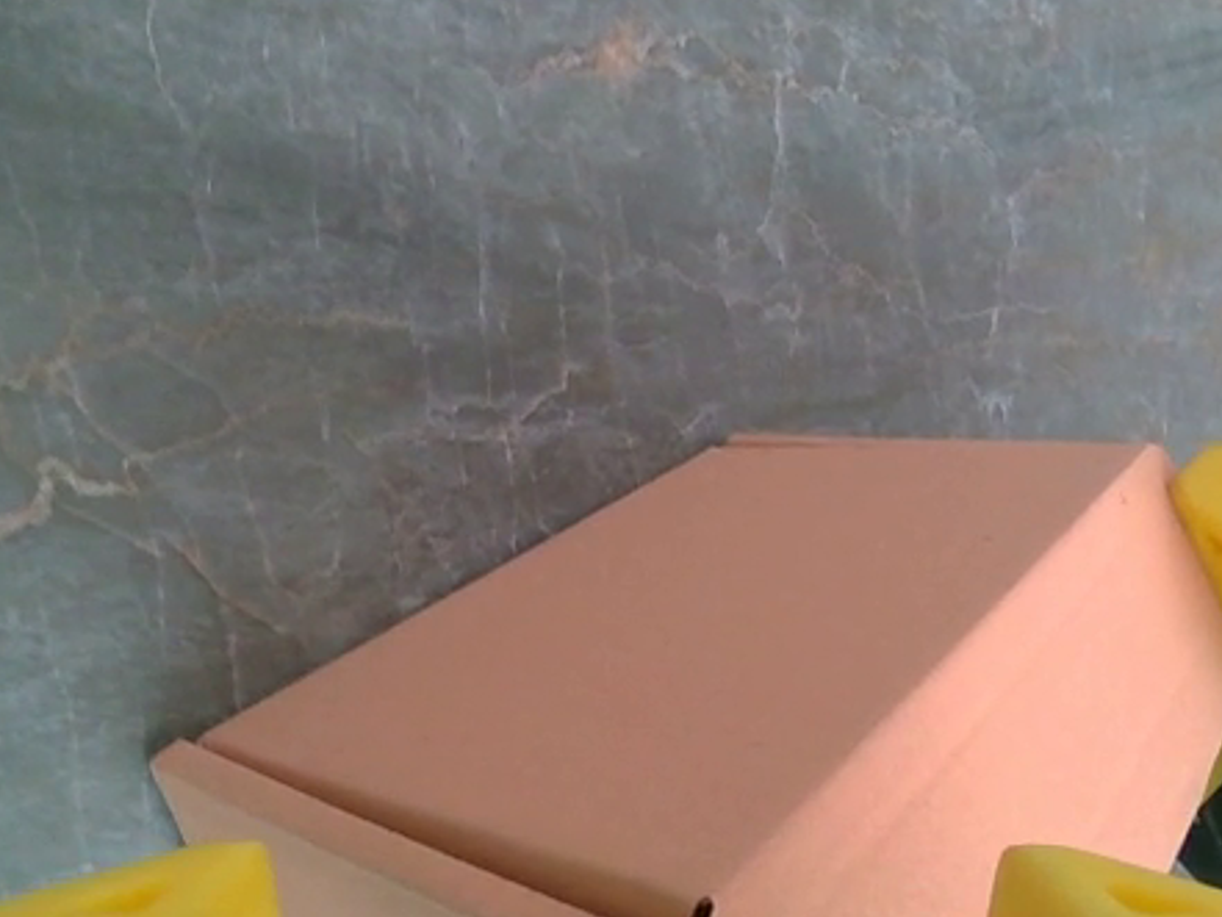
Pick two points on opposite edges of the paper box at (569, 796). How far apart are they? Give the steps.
Actual size ~ 15.6 cm
Endpoints: (167, 796), (1198, 796)
Apparent size = 1198 - 167 = 1031 px
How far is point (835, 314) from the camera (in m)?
0.308
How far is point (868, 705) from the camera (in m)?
0.129
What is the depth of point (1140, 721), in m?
0.161
